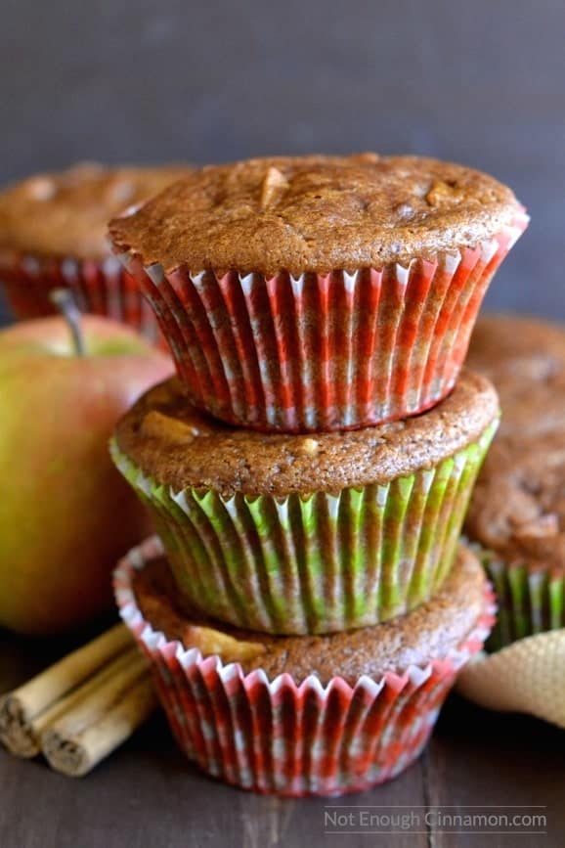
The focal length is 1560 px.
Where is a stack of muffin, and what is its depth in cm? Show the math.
Pixel: (311, 458)
Endpoints: (291, 790), (330, 159)
Apparent size = sqrt((330 - 291)^2 + (790 - 159)^2) = 632 px
Real size ≈ 11.1 cm
Distance = focal length * real size / apparent size = 1560 * 11.1 / 632 = 27.4 cm
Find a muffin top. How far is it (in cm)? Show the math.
Pixel: (315, 215)
Endpoints: (109, 230), (514, 200)
Apparent size = sqrt((514 - 109)^2 + (230 - 200)^2) = 406 px
Real size ≈ 6.9 cm
Distance = focal length * real size / apparent size = 1560 * 6.9 / 406 = 26.5 cm
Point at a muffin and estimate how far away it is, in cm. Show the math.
Pixel: (321, 283)
Endpoints: (151, 300), (499, 262)
Apparent size = sqrt((499 - 151)^2 + (300 - 262)^2) = 350 px
Real size ≈ 6.0 cm
Distance = focal length * real size / apparent size = 1560 * 6.0 / 350 = 26.7 cm
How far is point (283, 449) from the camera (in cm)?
26.7
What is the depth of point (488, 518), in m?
0.331
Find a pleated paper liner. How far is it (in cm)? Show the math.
Pixel: (324, 337)
Endpoints: (171, 349), (473, 323)
Apparent size = sqrt((473 - 171)^2 + (349 - 323)^2) = 303 px
Real size ≈ 5.2 cm
Distance = focal length * real size / apparent size = 1560 * 5.2 / 303 = 26.8 cm
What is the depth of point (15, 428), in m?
0.327
